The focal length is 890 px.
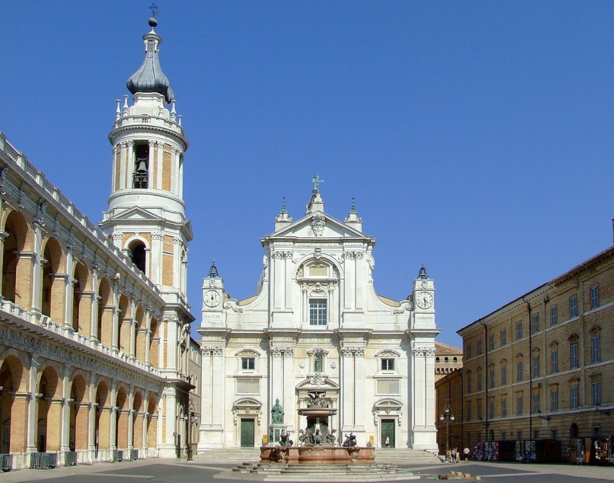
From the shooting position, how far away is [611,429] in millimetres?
50531

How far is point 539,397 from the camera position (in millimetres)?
64000

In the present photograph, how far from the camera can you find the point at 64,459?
143 feet

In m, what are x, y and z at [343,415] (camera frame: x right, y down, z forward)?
(2.83, 13.72, 69.94)

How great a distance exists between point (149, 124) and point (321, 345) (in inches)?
887

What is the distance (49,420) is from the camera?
42.8 metres

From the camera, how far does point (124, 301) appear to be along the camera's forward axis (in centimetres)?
5900

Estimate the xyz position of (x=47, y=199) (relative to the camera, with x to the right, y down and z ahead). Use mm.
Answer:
(-11997, -1954, 41156)

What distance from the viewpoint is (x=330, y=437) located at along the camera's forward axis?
4497 centimetres

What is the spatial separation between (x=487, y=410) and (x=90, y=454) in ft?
133

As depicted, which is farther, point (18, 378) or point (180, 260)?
point (180, 260)

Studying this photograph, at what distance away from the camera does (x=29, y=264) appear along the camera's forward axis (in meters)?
39.7

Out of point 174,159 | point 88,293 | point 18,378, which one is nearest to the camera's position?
point 18,378

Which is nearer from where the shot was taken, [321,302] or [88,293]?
[88,293]

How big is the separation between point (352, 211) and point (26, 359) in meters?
40.9

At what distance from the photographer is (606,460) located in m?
49.9

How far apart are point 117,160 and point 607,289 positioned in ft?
129

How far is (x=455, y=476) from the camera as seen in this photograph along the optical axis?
139 ft

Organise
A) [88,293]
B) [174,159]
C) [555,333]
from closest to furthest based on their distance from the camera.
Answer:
[88,293]
[555,333]
[174,159]

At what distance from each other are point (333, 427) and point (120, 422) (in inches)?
770

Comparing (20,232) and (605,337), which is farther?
(605,337)

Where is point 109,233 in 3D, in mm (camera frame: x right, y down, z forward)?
(-15891, -640, 71438)

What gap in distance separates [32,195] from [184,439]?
4161 cm
